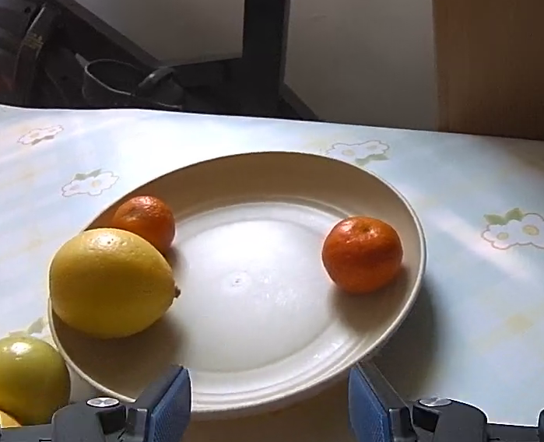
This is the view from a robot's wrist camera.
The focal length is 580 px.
Out of pixel (355,148) and pixel (401,340), the one further from the camera is pixel (355,148).
The distance between the lens and pixel (138,426) is 10.3 centimeters.
Seen from the camera, pixel (8,256) lies at a depth of 37.2 centimeters.
Of pixel (49,152) and pixel (532,74), the lower depth value goes to pixel (532,74).
From where the picture was taken, pixel (159,299) is about 27.5 centimeters away.
